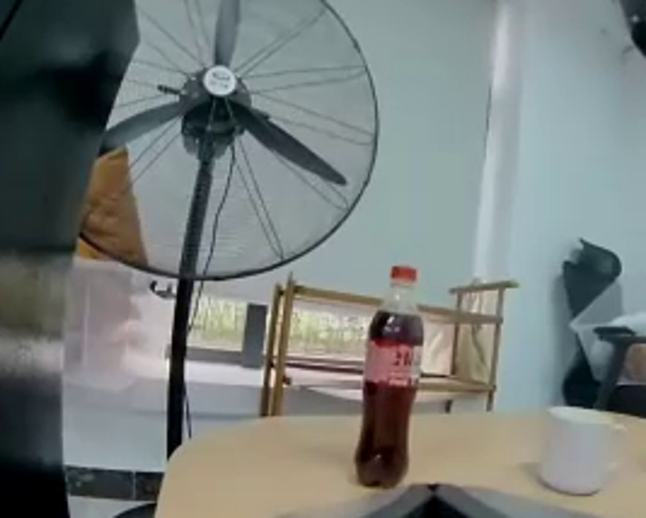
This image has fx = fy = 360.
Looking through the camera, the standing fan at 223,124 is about 80.7 centimeters away.
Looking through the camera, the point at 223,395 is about 104.9 centimeters away.
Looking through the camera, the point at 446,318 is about 111.5 centimeters away.
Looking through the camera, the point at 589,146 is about 161.3 centimeters away.
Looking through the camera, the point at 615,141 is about 169.0 centimeters away.
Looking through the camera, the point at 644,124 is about 169.6 centimeters away.
